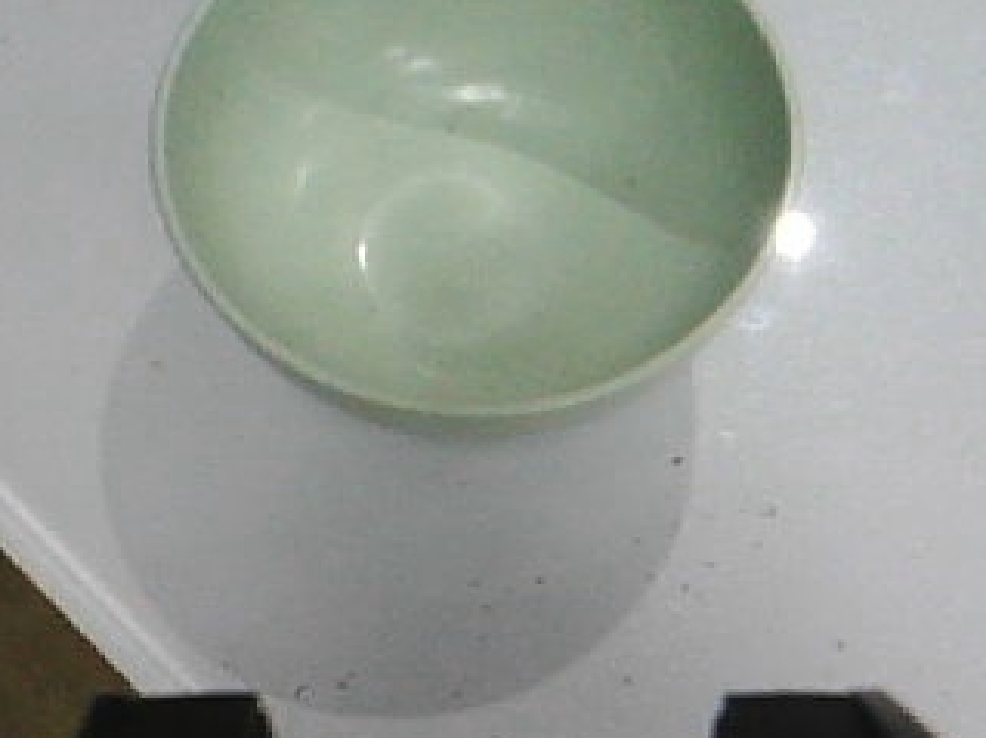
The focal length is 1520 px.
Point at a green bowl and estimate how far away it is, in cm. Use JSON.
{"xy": [477, 128], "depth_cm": 36.1}
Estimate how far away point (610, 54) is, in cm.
34.9
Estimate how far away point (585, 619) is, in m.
0.333
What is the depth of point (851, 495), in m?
0.346
